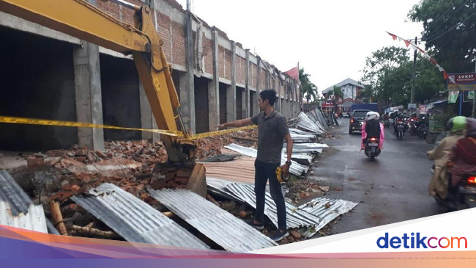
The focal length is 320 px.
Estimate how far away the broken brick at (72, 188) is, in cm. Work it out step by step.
Endpoints: (61, 187), (80, 187)
Actual size ≈ 24.1 cm
Size in the image = 80 - 61 = 19 px
Distance from the camera = focal length * actual size / size in the image = 320 * 24.1 / 19 = 405.9 cm
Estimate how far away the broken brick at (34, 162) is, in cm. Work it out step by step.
Endpoints: (26, 162), (44, 160)
Actual size ≈ 30.1 cm
Size in the image = sqrt((44 - 26)^2 + (162 - 160)^2) = 18 px
Distance from the camera = focal length * actual size / size in the image = 320 * 30.1 / 18 = 535.1 cm
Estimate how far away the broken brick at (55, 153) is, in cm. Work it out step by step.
Endpoints: (45, 153), (64, 153)
Actual size ≈ 40.1 cm
Size in the image = 64 - 45 = 19 px
Distance from the camera = focal length * actual size / size in the image = 320 * 40.1 / 19 = 675.4 cm
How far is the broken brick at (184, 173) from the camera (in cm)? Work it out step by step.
Endpoints: (176, 173), (191, 173)
Actual size ≈ 21.6 cm
Size in the image = 191 - 176 = 15 px
Distance from the camera = focal length * actual size / size in the image = 320 * 21.6 / 15 = 460.8 cm
